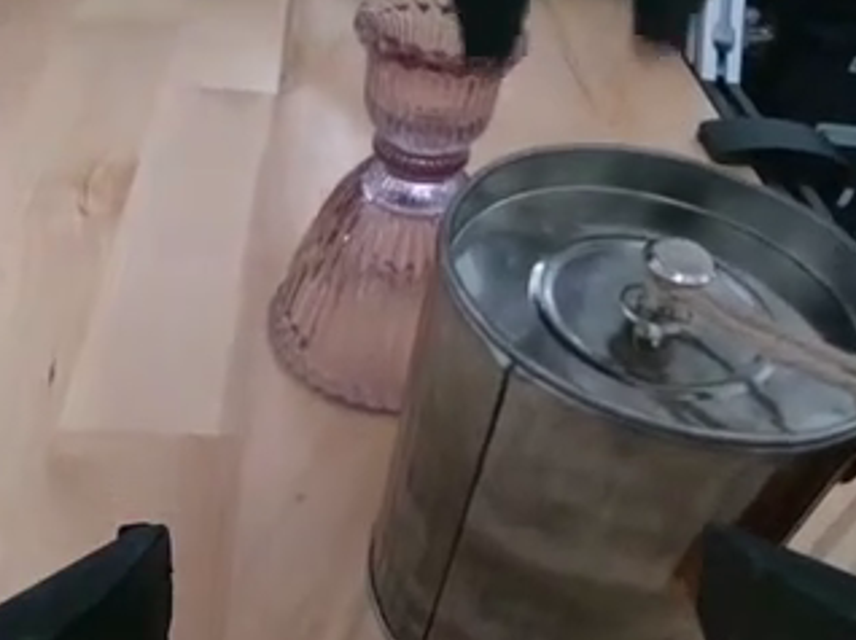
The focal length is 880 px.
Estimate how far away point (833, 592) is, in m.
0.084
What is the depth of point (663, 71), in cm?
41.6
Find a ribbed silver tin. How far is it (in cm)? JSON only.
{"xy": [628, 439], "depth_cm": 12.0}
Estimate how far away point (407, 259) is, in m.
0.220
